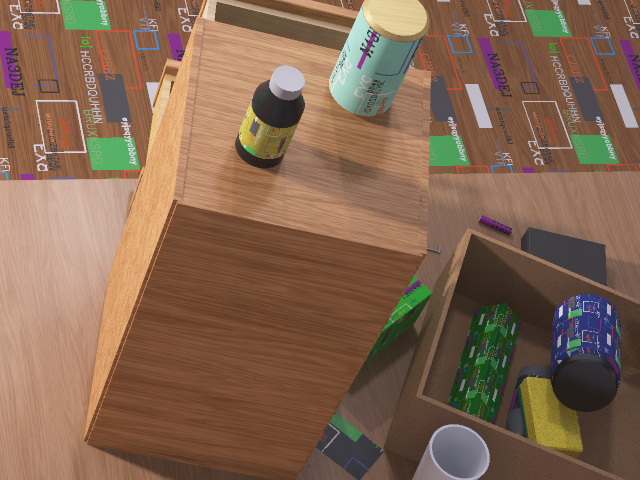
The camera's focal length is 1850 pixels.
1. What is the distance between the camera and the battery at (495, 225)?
About 2.39 m.
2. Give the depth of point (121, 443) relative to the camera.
About 2.05 m.
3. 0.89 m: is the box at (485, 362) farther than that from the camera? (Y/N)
Y.
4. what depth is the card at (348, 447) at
About 2.15 m.
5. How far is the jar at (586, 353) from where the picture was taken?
About 2.12 m.
